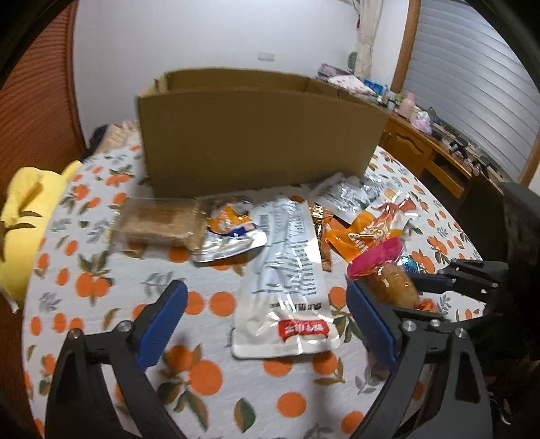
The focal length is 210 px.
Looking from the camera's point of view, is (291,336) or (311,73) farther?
(311,73)

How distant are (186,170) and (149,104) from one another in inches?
3.19

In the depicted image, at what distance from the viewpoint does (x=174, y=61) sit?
1273 millimetres

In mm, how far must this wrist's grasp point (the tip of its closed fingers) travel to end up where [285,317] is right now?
35

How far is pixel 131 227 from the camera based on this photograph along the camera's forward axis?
162mm

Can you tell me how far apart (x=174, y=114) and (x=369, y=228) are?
229mm

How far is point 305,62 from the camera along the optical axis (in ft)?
5.54

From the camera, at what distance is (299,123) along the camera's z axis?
198mm

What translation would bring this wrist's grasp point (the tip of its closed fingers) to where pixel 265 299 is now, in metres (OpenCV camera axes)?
(-0.002, 0.020, 0.015)

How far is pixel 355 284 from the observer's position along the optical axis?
0.10 meters

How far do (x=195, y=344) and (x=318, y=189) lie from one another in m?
0.22

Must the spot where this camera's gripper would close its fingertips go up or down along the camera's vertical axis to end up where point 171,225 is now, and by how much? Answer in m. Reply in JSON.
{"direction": "up", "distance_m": 0.034}

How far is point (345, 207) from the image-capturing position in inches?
9.23

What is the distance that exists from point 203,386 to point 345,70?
9.027ft

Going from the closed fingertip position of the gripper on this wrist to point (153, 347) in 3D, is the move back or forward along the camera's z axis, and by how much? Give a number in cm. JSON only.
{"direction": "back", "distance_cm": 6.6}

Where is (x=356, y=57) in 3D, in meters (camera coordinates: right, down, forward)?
(0.969, -1.839, 1.582)

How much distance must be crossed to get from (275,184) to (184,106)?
0.15 m

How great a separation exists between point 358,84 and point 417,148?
911 mm

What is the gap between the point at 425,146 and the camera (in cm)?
99.8

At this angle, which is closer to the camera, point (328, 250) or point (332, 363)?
point (332, 363)

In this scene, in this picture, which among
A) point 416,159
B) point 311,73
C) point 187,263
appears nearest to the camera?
point 187,263

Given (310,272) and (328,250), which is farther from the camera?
(328,250)

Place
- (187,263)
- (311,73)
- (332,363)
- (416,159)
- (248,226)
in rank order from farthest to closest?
(311,73), (416,159), (248,226), (187,263), (332,363)

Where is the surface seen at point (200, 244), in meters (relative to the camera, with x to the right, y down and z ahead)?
(-0.060, 0.018, 0.176)

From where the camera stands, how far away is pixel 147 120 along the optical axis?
0.457 feet

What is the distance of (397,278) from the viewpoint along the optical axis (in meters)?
0.14

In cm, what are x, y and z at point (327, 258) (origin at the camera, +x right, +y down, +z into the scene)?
(5.7, 3.3, 19.5)
